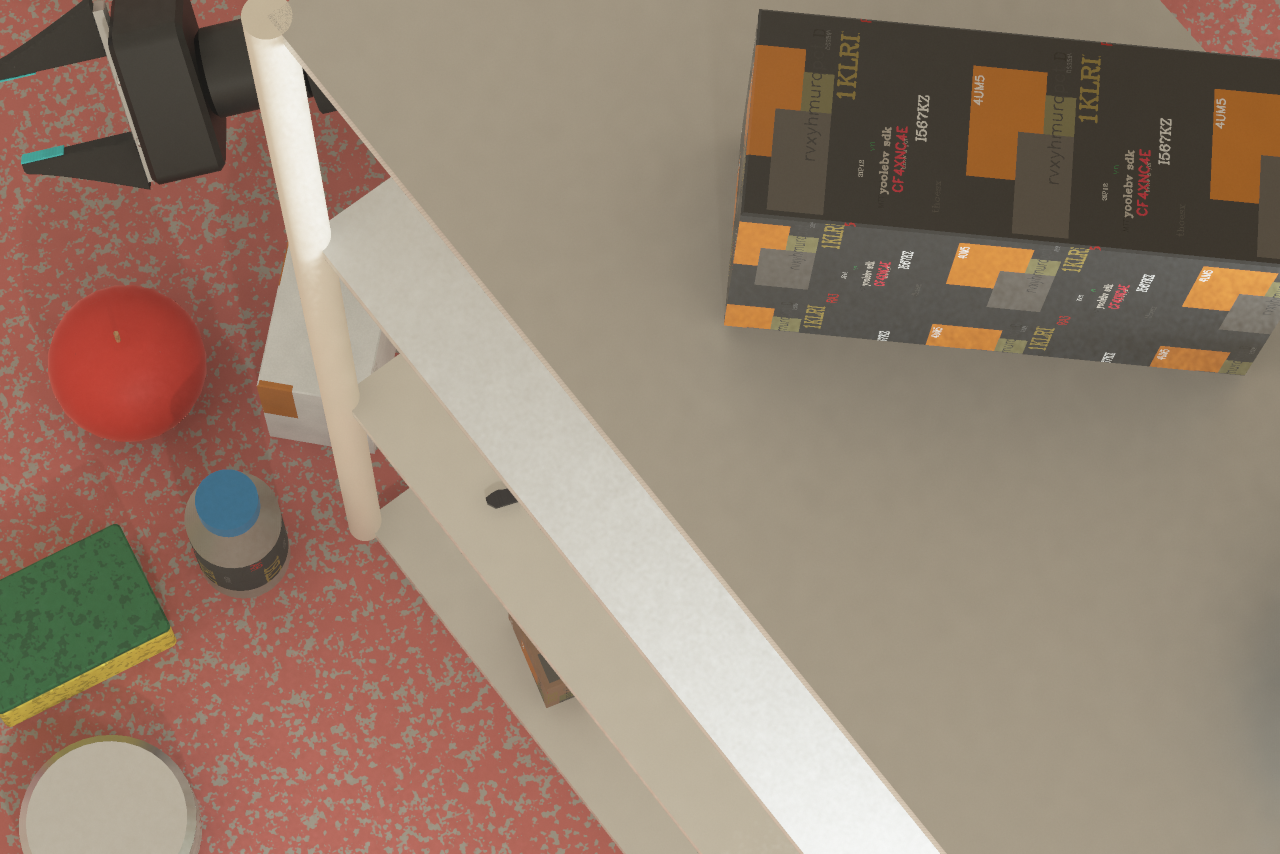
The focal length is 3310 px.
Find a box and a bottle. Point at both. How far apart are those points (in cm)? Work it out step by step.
Box: at (1008, 193), depth ≈ 96.9 cm
Bottle: at (237, 533), depth ≈ 157.6 cm
Offset across the image ≈ 32.2 cm
Depth offset = 157.6 - 96.9 = 60.7 cm
Straight-line distance = sqrt(offset across the image^2 + depth offset^2) = sqrt(32.2^2 + 60.7^2) = 68.7 cm
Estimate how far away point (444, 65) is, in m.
1.084
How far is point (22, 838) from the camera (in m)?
1.586
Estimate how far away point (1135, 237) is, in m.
0.966
